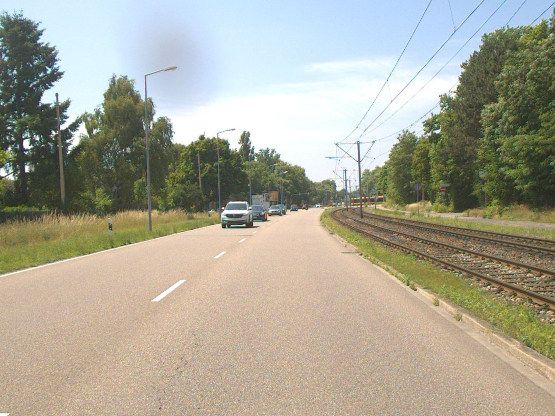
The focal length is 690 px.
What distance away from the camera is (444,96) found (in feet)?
241

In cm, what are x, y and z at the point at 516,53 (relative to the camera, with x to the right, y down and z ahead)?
(1755, -1076, 5023)

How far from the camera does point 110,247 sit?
2581 cm

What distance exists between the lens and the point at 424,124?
7309 cm

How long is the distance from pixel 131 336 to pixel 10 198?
169ft

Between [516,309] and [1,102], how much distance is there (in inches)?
2241

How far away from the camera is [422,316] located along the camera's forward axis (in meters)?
9.29

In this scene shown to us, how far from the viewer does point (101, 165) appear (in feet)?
233

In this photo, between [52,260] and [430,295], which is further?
[52,260]

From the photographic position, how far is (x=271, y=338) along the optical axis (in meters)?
7.91

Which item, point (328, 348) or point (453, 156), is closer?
point (328, 348)

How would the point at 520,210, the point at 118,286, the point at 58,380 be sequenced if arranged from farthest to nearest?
the point at 520,210, the point at 118,286, the point at 58,380

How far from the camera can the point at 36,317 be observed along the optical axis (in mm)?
9449

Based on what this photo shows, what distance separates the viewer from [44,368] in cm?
647

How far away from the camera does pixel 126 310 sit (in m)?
9.95

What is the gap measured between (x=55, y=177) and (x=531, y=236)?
140ft

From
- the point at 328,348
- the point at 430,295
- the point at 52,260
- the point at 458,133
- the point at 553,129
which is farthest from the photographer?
the point at 458,133

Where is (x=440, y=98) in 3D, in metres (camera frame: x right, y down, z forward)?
(17.33, -11.05, 73.26)

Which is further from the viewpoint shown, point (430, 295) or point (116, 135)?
point (116, 135)

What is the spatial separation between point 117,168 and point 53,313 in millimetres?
63354

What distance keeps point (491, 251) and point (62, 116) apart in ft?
160

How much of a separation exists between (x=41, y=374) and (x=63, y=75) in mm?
56633

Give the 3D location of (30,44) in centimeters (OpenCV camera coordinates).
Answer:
(-1990, -1261, 5646)
